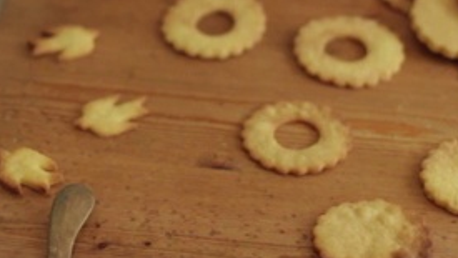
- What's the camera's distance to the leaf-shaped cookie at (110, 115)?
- Looks like 90.3 centimeters.
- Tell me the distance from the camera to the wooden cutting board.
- The wooden cutting board sits about 85.1 centimeters away.
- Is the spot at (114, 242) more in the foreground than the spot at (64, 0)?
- yep
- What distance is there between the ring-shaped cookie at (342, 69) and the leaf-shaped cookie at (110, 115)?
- approx 12.8 centimeters
